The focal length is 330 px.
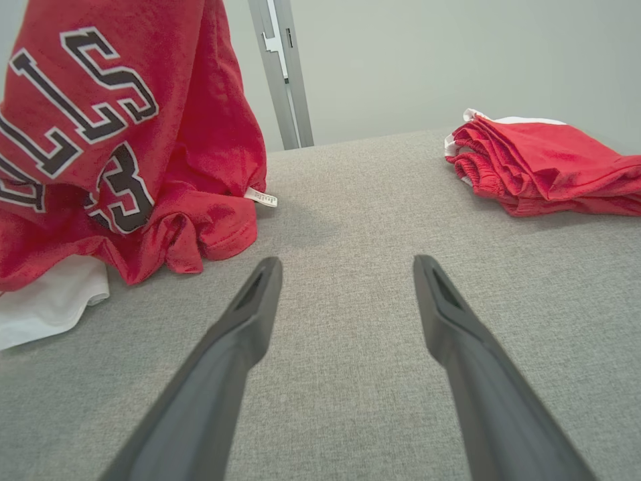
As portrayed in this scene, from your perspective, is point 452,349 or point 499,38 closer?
point 452,349

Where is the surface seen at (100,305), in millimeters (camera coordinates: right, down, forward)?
(-176, 53, 270)

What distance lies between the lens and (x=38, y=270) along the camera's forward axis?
0.224 metres

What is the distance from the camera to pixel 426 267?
97mm

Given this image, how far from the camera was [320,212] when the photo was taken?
0.324 m

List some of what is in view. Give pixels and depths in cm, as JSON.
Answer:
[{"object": "jersey", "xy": [107, 133], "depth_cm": 21.0}]

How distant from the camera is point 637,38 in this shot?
25.49 inches

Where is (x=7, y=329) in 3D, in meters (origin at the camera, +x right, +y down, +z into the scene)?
(-0.228, 0.065, 0.242)

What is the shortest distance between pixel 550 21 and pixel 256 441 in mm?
893

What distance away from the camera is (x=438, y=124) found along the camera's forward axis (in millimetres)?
775

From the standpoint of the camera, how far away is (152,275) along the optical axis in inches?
11.30

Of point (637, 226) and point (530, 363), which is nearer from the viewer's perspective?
point (530, 363)

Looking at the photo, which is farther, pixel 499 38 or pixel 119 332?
pixel 499 38

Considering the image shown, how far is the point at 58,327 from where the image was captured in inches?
9.95

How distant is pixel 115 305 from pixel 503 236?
317mm

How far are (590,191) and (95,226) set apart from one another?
378mm

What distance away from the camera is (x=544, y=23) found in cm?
64.8

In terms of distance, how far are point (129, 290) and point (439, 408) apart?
0.249 meters
